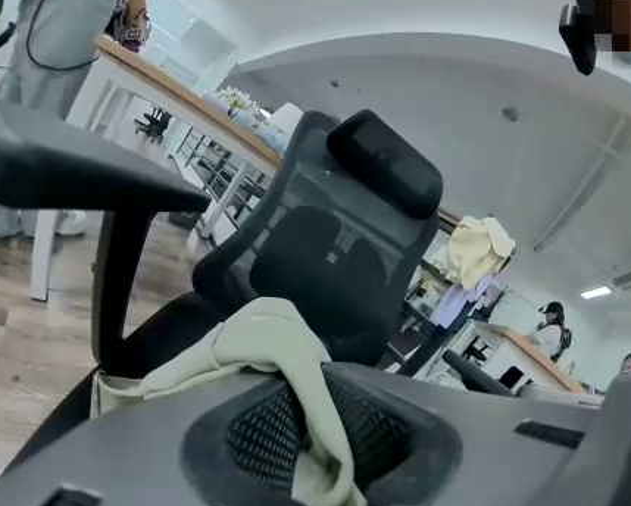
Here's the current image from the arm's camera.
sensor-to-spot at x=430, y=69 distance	242 cm
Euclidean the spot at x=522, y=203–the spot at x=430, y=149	215 cm
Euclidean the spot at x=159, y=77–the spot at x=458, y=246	101 cm
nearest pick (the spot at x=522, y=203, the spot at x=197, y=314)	the spot at x=197, y=314
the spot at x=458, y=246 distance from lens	71 cm
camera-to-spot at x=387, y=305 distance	53 cm
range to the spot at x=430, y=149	406 cm
